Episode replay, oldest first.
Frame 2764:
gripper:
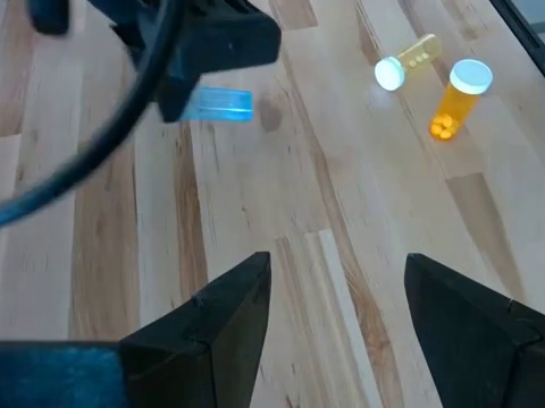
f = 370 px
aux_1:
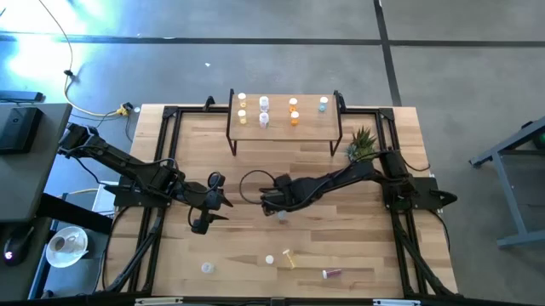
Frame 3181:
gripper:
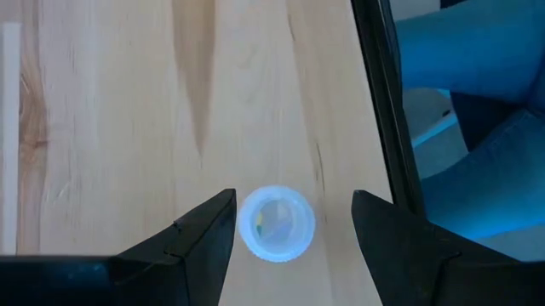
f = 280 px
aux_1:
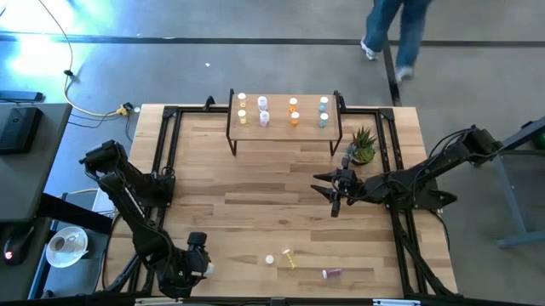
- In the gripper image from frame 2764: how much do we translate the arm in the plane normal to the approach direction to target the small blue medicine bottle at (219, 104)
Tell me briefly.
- 0.079 m left and 0.034 m up should do it.
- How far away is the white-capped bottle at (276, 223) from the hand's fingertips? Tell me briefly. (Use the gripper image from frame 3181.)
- That's about 0.014 m.
